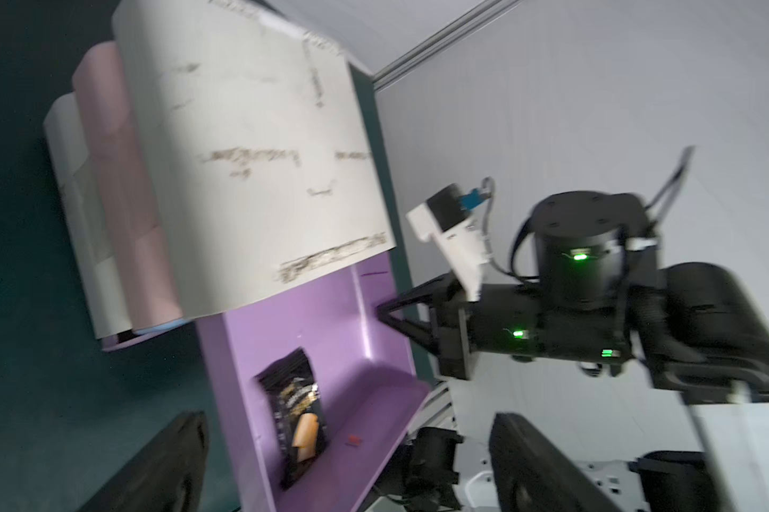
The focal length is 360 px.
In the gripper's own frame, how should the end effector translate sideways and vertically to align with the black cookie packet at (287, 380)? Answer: 4.9 cm left; 12.8 cm down
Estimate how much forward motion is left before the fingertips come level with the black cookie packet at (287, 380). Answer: 13.4 cm
